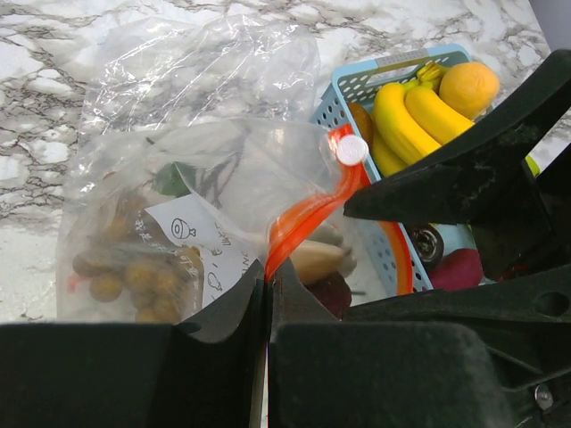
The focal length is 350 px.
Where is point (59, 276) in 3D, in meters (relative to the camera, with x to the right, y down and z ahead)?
(-0.197, 0.050, 0.297)

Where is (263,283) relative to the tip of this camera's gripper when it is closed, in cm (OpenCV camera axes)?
(-0.1, 0.2, -3.9)

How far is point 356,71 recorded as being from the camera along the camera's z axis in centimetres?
35.8

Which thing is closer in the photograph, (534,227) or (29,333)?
(29,333)

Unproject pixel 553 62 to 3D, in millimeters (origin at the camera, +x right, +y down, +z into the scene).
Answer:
(110, -65, 143)

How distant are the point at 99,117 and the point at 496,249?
1.161 ft

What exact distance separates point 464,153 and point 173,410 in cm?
16.6

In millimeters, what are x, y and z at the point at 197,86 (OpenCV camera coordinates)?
(-100, -145, 383)

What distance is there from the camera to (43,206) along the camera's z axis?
306 millimetres

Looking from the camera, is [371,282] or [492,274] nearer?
[492,274]

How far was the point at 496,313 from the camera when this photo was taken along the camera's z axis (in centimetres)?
11.9

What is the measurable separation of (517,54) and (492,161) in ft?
1.952

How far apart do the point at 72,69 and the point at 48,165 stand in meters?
0.103

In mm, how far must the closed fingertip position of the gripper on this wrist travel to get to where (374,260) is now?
277

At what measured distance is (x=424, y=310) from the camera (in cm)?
13.6

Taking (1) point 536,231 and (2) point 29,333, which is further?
(1) point 536,231

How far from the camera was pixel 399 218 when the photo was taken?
7.68 inches

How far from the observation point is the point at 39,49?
0.336 metres

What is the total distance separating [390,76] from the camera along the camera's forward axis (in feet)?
1.313

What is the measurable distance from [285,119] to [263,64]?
73mm

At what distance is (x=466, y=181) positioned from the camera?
6.83 inches

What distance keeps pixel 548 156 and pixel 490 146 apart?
1.740 feet

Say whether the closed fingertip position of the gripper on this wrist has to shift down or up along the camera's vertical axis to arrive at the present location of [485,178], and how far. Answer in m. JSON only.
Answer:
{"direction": "up", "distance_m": 0.038}

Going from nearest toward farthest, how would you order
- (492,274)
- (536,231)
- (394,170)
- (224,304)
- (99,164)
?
1. (224,304)
2. (536,231)
3. (492,274)
4. (99,164)
5. (394,170)

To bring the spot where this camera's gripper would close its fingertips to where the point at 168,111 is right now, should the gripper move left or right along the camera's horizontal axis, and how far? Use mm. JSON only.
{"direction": "left", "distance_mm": 119}

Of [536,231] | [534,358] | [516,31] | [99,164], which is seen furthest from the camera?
[516,31]

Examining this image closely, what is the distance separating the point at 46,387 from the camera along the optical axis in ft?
0.097
